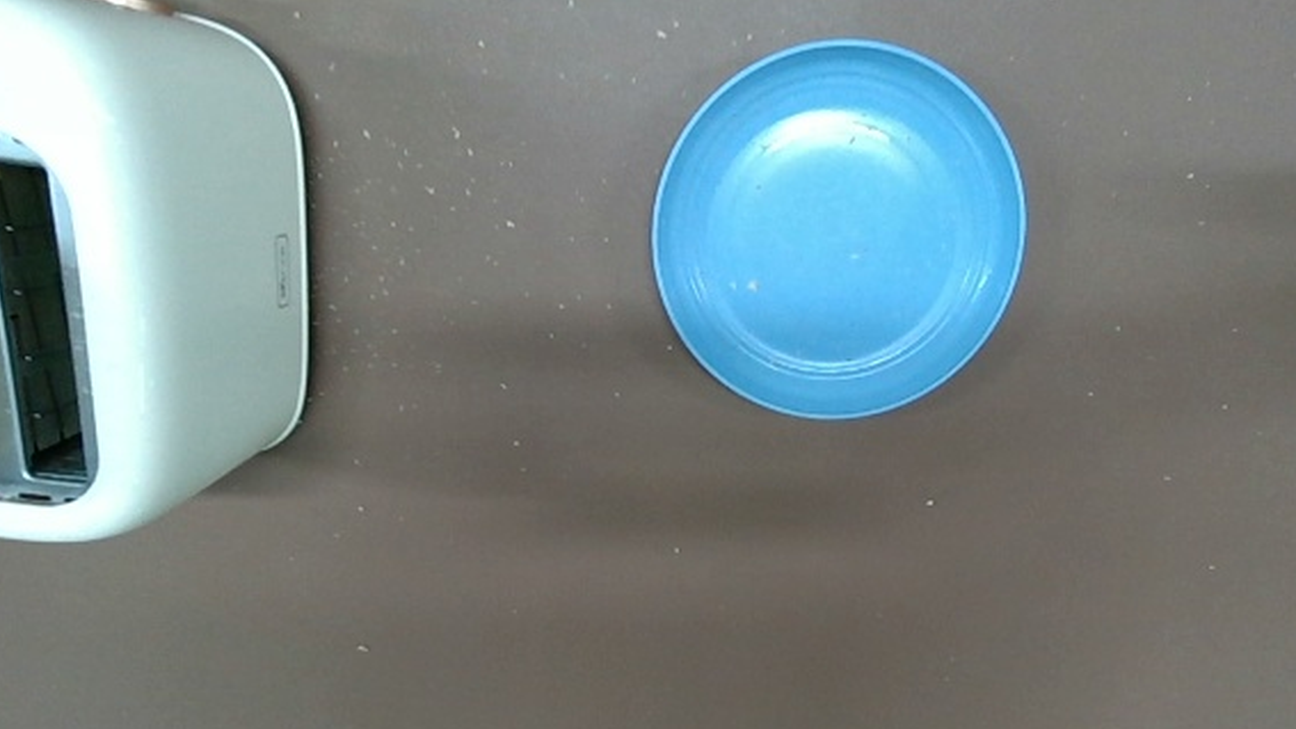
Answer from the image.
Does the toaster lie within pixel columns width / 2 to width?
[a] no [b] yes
a
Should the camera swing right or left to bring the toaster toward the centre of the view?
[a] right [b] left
b
